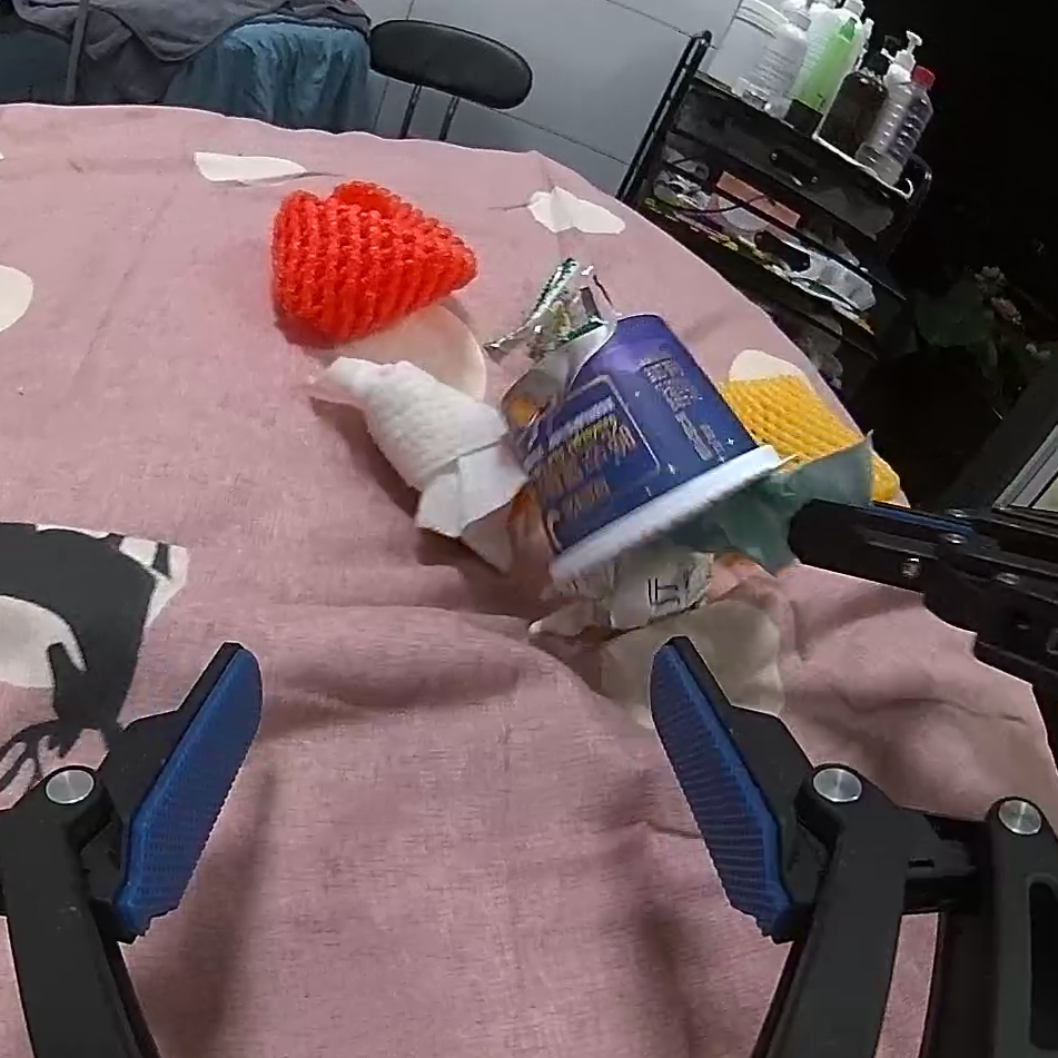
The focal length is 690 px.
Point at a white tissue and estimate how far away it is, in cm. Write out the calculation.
Location: (442, 436)
Opposite edges: (403, 477), (493, 408)
Apparent span = sqrt((493 - 403)**2 + (477 - 408)**2) = 113 px
Physical span ~ 4.1 cm
Depth = focal length * physical span / apparent span = 690 * 4.1 / 113 = 25.0 cm
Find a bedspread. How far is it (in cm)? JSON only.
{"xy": [454, 939], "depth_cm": 11.3}
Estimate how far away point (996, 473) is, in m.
1.360
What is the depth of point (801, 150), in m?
0.725
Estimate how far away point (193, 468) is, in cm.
19.7
